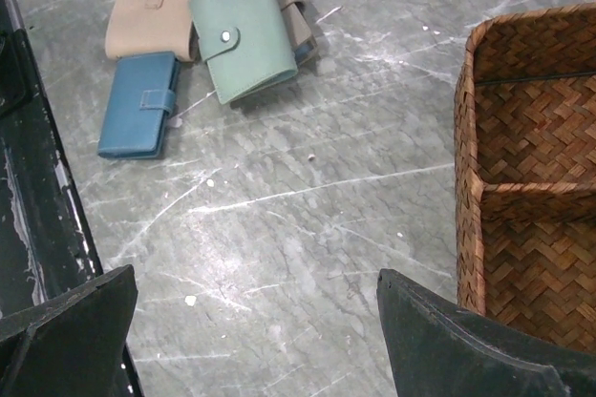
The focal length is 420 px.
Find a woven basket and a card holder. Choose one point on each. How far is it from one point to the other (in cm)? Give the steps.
Woven basket: pixel (561, 91), depth ≈ 29.9 cm
Card holder: pixel (144, 81), depth ≈ 40.5 cm
Gap across the image ≈ 33.8 cm
Depth gap = 40.5 − 29.9 = 10.6 cm
Straight-line distance = √(gap across the image² + depth gap²) = √(33.8² + 10.6²) = 35.4 cm
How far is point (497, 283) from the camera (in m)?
0.285
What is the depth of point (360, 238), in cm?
32.5
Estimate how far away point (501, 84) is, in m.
0.314
